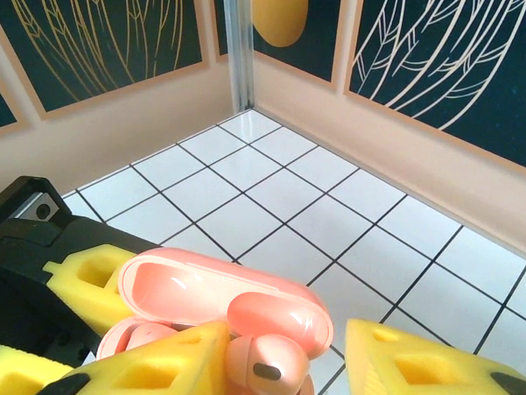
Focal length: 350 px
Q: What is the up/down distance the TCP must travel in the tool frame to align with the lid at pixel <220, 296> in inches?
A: up: 0.4
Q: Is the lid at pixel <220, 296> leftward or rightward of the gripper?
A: left
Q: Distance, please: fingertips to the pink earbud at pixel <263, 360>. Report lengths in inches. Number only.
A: 0.5
